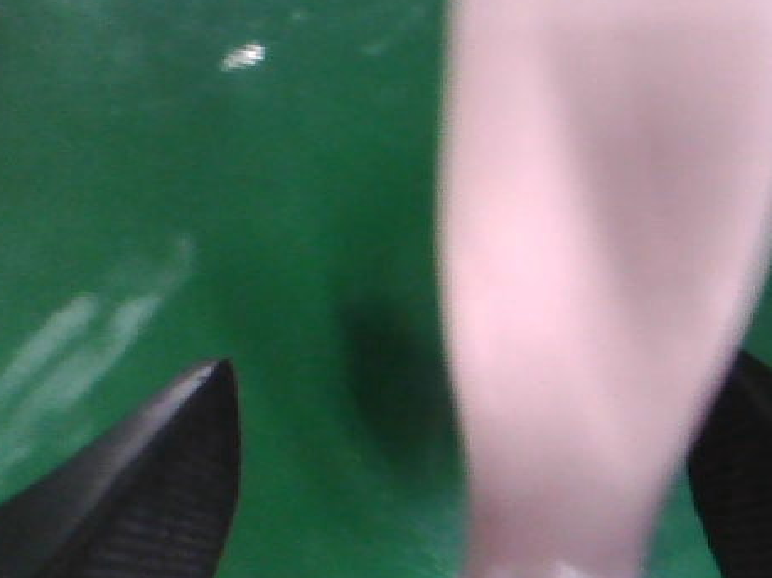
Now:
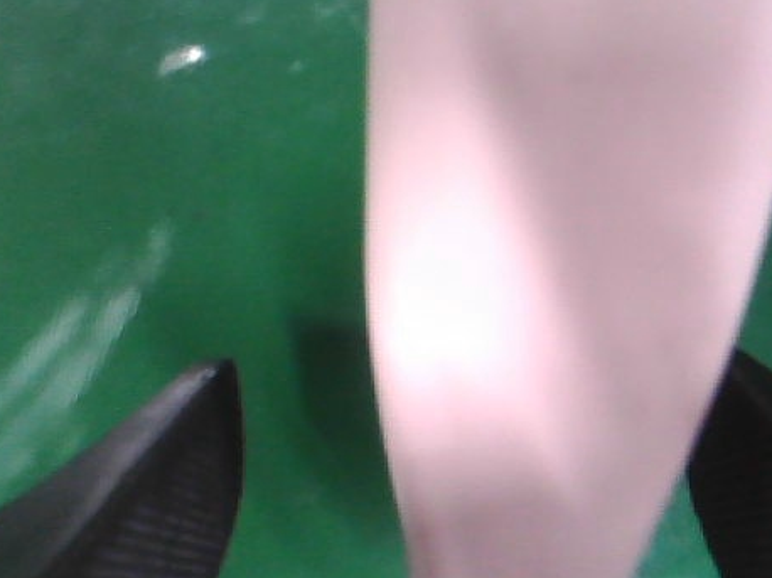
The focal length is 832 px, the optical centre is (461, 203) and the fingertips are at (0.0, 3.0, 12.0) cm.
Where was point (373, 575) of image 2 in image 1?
[409, 560]
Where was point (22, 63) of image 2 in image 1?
[126, 36]
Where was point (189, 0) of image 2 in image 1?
out of view
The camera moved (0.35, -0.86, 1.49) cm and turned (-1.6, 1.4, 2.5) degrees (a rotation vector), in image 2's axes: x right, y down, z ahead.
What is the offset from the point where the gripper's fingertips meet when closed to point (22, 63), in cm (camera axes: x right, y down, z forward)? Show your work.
Match in image 1: (126, 36)
Lens distortion: small
Without the rotation = (126, 36) rotated by (1.6, -1.4, -2.5) degrees = (92, 25)
Parallax in x = 92 - 22 = 70 px
Pixels from centre = 92 - 461 = -369 px
Depth = (focal length · move right - pixels from centre · move ahead) / parallax = (832 · 0.35 - (-369) · 1.49) / 70 = (291.2 - (-549.81)) / 70 = 841.01 / 70 = 12.0 cm
Right of the camera = (x - centre x) · depth / focal length = (22 - 461) · 12.0 / 832 = -6.3 cm
Down from the camera = (y - centre y) · depth / focal length = (63 - 203) · 12.0 / 832 = -2.0 cm
Offset = (right, down, depth) - fingertips = (-6.3, -2.0, 12.0) - (0.0, 3.0, 12.0) = (-6.3, -5.0, 0.0) cm
If I closed now, would that point be between the fingertips? no
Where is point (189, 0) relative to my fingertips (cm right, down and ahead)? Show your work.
Match in image 1: out of view, so can't triangulate
Depth ≈ 12.6 cm
Right of the camera = (x - centre x) · depth / focal length = (189 - 461) · 12.6 / 832 = -4.1 cm
Down from the camera = (y - centre y) · depth / focal length = (0 - 203) · 12.6 / 832 = -3.1 cm
Offset = (right, down, depth) - fingertips = (-4.1, -3.1, 12.6) - (0.0, 3.0, 12.0) = (-4.1, -6.1, 0.6) cm
If I closed now, would that point be between the fingertips? no
